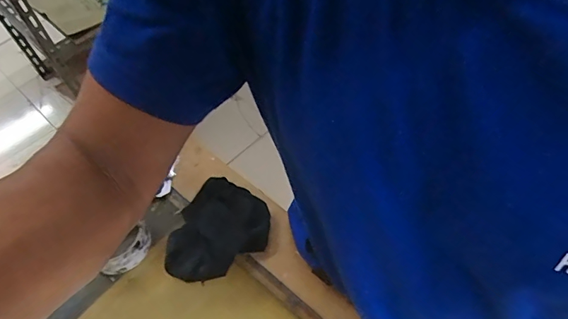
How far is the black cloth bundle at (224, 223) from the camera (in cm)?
54.9
